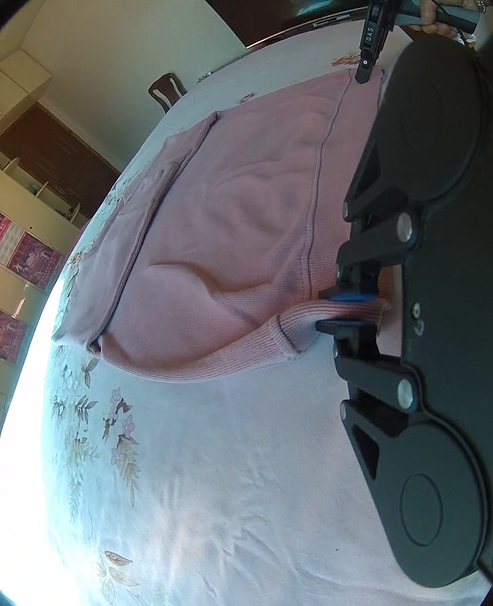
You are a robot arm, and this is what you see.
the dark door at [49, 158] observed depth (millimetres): 2286
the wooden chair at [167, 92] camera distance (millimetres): 2049
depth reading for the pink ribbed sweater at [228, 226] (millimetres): 265
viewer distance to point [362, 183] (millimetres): 86
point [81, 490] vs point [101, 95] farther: point [101, 95]
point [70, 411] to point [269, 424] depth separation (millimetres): 143
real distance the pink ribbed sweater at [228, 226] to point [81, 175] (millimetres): 3585
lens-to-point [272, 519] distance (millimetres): 124
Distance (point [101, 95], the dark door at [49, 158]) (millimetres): 958
